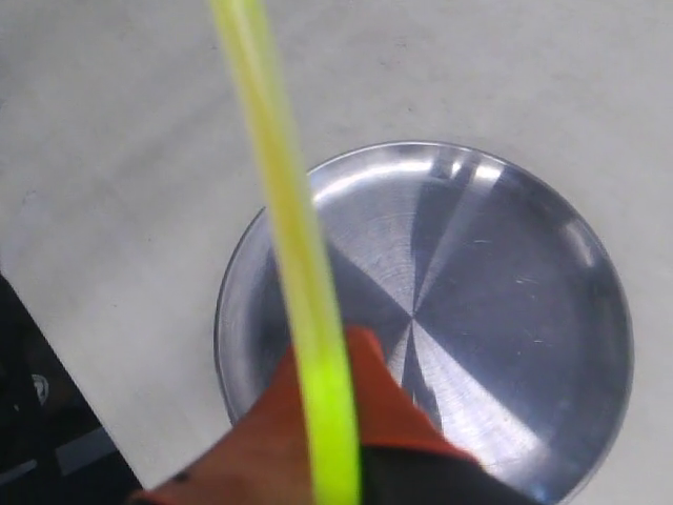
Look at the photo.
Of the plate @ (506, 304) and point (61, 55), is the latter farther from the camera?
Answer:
yes
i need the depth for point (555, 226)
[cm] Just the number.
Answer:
34.8
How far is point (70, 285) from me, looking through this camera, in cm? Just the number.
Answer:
38.1
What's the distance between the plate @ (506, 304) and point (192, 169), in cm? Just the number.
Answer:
25.1
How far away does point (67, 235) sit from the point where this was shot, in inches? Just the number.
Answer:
15.6
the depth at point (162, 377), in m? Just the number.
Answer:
0.345
